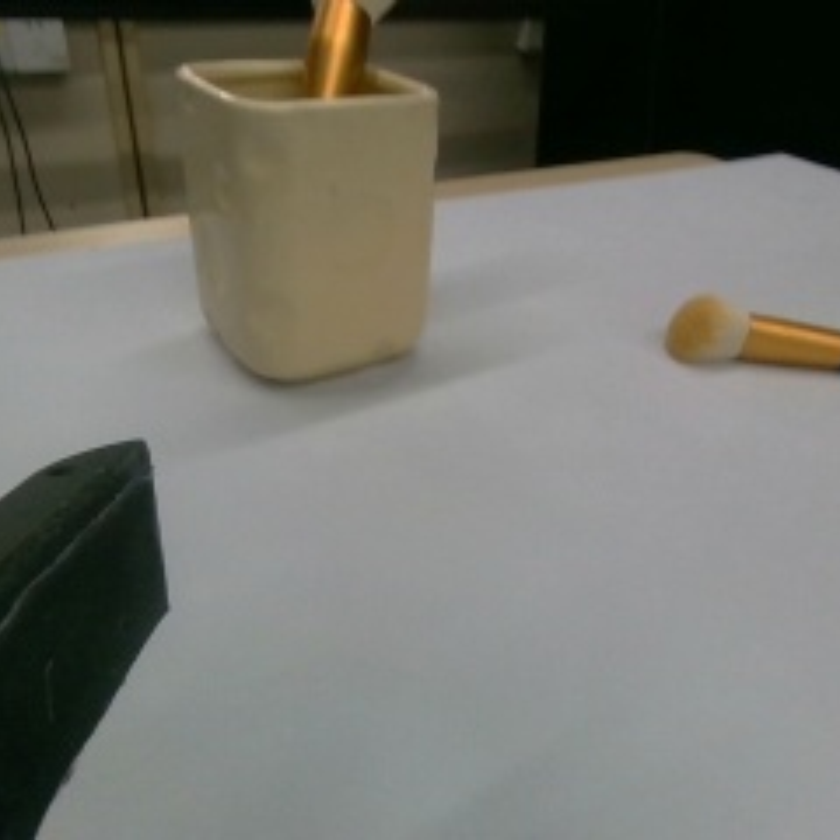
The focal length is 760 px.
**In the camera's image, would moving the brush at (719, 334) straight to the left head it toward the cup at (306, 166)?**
yes

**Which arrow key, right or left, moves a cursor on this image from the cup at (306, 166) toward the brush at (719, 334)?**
right

